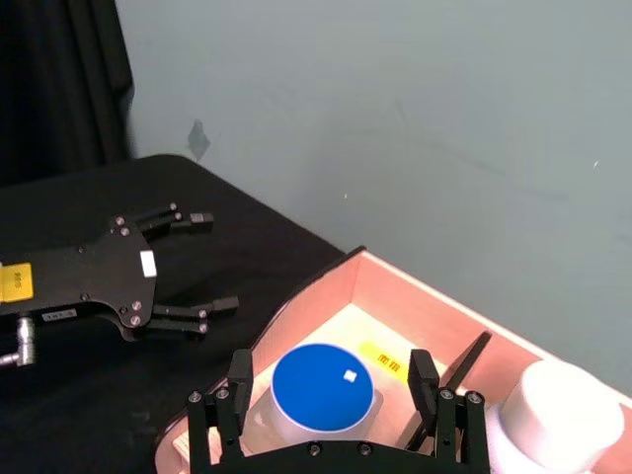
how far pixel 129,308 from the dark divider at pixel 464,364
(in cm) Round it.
21 cm.
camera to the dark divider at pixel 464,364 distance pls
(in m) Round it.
0.23 m.
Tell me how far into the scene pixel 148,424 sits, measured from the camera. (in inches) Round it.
12 in.
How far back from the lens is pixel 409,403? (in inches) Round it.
10 in.
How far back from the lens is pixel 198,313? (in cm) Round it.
26 cm.
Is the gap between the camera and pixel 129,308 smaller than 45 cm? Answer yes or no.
Yes.
